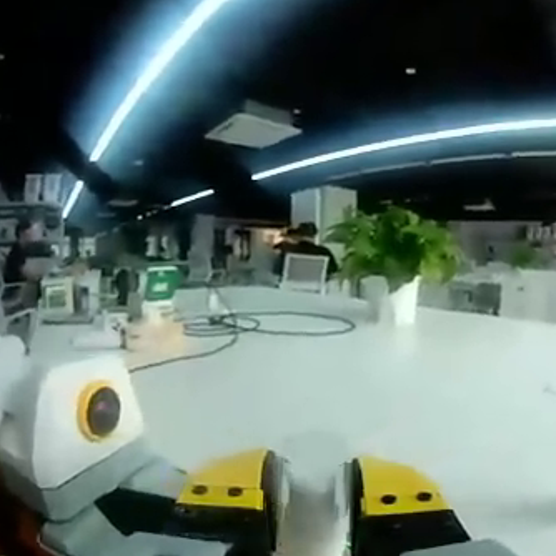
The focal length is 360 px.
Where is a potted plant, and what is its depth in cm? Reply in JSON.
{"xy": [397, 250], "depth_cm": 84.0}
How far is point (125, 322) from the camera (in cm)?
63.6
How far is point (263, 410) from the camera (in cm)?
39.9
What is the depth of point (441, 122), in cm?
332.1
